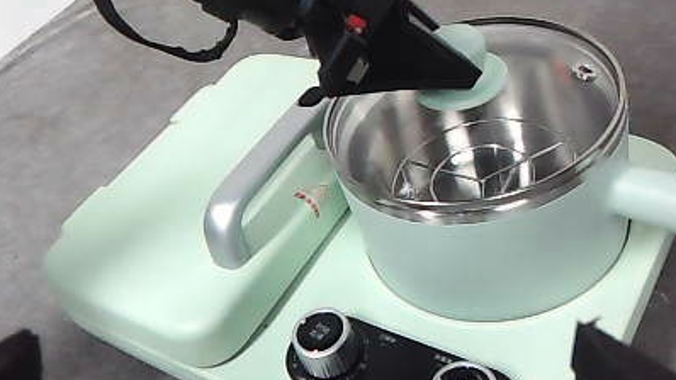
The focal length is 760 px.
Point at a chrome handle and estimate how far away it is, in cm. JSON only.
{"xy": [226, 209], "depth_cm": 43.7}
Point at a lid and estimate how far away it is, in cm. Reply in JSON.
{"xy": [425, 162], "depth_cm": 42.9}
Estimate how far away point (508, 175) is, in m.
0.396
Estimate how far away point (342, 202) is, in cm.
49.5
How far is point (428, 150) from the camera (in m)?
0.430
